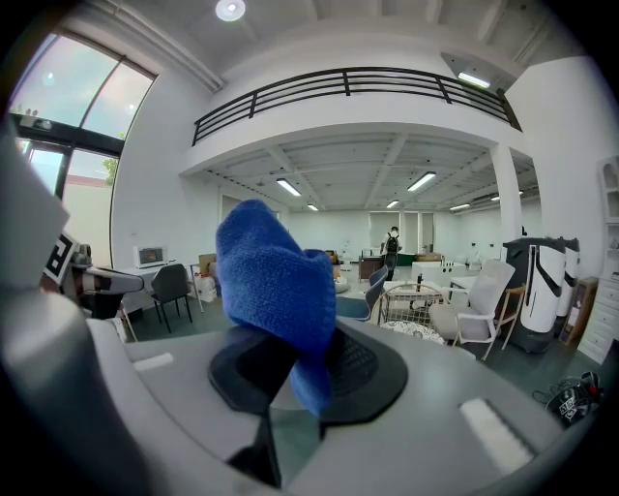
**the depth at the point at (309,230)?**
The range from the camera to the point at (309,230) is 19.1 ft.

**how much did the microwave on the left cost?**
can't tell from the photo

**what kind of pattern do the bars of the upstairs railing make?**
long horizontal lines

**Estimate the camera's range to the point at (379,172).**
The estimated depth of the point at (379,172) from the camera is 9.8 ft.

**Find the depth of the point at (233,178).**
In camera coordinates, the point at (233,178) has a depth of 11.0 ft.

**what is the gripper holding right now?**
it's holding a fuzzy blue piece of cloth.

